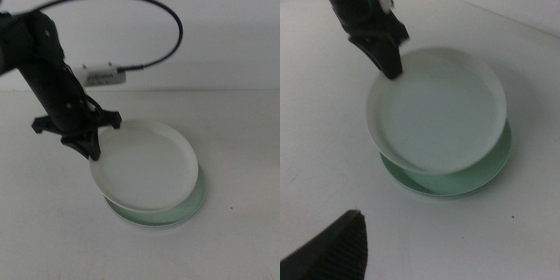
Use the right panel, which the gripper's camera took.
The white bowl at (435, 109) sits 485 millimetres from the camera.
The green bowl at (463, 183) sits 464 millimetres from the camera.
Relative to the end effector, the white bowl at (435, 109) falls on the left.
